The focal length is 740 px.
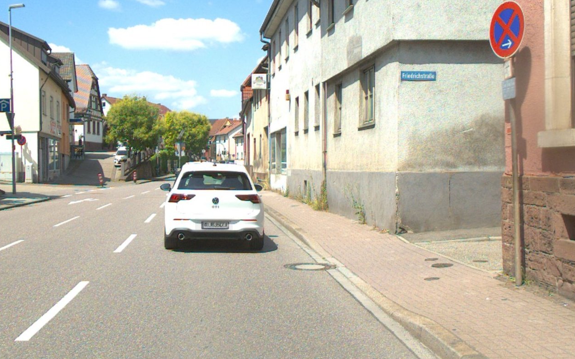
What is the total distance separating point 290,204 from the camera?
2383 centimetres

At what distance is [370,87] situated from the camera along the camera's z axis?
15.9 m

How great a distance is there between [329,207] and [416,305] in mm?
12102

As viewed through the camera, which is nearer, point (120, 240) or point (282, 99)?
point (120, 240)

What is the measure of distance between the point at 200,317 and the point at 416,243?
6.32 m

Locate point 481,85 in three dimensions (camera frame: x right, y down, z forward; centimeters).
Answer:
(352, -163, 1365)

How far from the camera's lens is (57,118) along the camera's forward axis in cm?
5682

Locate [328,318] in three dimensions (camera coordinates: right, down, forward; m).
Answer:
(0.40, 1.31, 7.38)

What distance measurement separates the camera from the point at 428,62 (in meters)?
13.5

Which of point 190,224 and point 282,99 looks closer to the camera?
point 190,224

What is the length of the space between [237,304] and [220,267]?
9.04ft

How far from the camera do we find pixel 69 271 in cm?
996

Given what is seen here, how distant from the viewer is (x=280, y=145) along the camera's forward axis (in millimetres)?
33397

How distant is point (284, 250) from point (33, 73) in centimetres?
3708

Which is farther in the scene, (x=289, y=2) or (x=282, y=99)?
(x=282, y=99)

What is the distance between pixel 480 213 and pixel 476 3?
3.60 metres

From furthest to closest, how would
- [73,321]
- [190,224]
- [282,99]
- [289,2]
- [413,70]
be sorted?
[282,99] → [289,2] → [413,70] → [190,224] → [73,321]

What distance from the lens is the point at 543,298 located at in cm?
745

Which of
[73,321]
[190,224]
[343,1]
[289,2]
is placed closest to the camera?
[73,321]

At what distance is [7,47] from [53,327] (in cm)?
4281

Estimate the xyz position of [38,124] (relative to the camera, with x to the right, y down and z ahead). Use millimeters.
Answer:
(-15753, -3304, 45691)

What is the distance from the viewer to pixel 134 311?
747cm

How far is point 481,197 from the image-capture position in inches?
537
